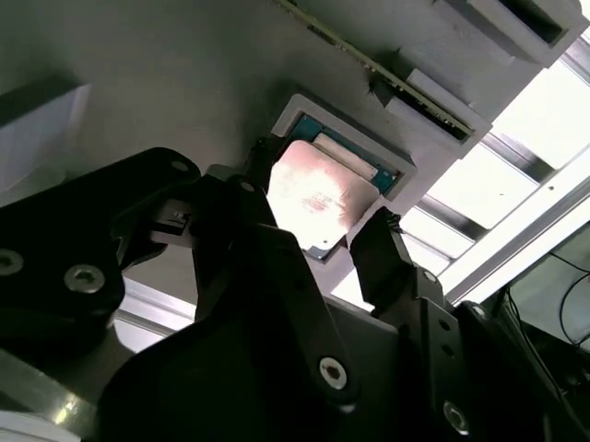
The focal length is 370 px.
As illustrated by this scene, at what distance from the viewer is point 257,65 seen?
13.4 centimetres

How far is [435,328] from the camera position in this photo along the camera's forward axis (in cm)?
8.8

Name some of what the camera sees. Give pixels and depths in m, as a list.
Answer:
- cpu (318, 189): 0.146 m

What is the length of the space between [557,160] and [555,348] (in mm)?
1685

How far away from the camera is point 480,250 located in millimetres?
191

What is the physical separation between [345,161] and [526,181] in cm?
9.2

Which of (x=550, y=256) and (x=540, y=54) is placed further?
(x=550, y=256)

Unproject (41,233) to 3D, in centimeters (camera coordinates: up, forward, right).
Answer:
(-0.3, 6.7, -4.7)

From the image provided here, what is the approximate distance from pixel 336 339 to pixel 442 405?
0.023 m

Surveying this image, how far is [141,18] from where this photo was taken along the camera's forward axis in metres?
0.126

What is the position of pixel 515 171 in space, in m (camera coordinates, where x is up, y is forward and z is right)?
(0.022, 0.165, 0.101)

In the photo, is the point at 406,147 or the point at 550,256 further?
the point at 550,256

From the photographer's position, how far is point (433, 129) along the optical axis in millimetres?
122

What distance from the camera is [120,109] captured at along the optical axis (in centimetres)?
14.4

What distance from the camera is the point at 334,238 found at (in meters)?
0.160

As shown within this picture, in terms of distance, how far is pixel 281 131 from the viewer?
0.135m

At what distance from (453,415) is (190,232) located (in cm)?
7.9

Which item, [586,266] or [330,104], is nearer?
[330,104]
